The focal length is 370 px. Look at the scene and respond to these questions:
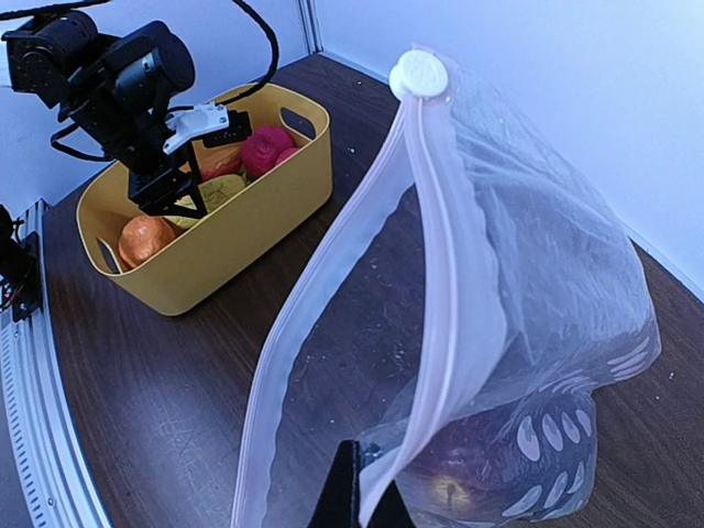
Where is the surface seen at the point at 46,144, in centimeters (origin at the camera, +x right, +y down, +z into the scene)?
(-63.1, -23.8, 54.9)

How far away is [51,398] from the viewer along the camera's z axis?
1.148 ft

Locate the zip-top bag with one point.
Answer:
[528, 275]

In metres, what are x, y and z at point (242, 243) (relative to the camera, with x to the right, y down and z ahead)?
(-0.125, -0.020, 0.392)

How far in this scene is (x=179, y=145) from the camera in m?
0.337

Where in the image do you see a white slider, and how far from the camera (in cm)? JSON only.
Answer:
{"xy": [419, 75], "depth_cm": 9.7}

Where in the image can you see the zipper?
(440,253)

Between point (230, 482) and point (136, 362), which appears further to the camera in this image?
point (136, 362)

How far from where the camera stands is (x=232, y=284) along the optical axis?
1.398ft

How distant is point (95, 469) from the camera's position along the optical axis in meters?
0.302

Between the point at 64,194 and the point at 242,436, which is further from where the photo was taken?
the point at 64,194

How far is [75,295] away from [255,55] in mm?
622

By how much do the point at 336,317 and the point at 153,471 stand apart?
10.23 inches

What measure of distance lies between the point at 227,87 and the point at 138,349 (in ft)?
2.002

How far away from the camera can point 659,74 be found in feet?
0.925

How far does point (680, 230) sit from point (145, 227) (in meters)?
0.681

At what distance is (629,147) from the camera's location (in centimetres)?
36.7

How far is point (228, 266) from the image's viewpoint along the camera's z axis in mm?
401

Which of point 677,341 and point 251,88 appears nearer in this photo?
point 677,341

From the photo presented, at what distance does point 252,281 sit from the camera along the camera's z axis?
42.6 centimetres
